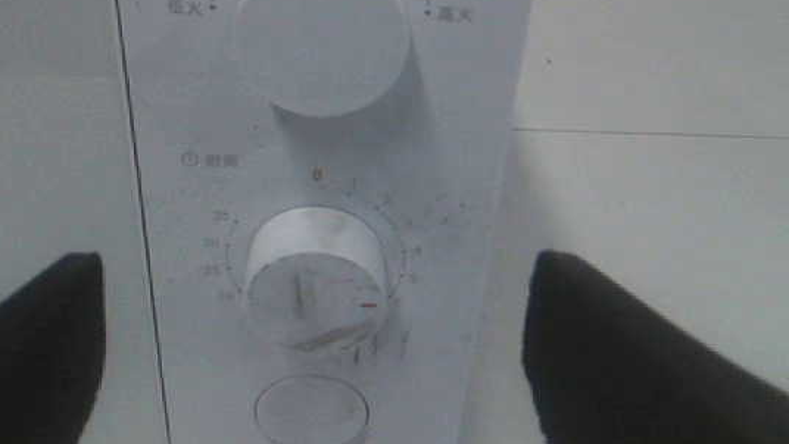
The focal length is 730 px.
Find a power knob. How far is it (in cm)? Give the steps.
Location: (321, 22)
Endpoints: (236, 22), (408, 22)
Span in pixels = 408 − 236 = 172 px
True span ≈ 3.5 cm
Distance = focal length × true span ÷ span in pixels = 730 × 3.5 ÷ 172 = 14.9 cm
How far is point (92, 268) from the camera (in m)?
0.111
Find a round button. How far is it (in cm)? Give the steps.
Location: (311, 412)
Endpoints: (256, 413), (367, 413)
Span in pixels = 367 − 256 = 111 px
True span ≈ 3.5 cm
Distance = focal length × true span ÷ span in pixels = 730 × 3.5 ÷ 111 = 23.0 cm
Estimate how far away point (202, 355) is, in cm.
22.2
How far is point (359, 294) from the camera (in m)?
0.185
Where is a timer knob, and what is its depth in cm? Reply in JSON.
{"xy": [314, 278], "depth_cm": 18.3}
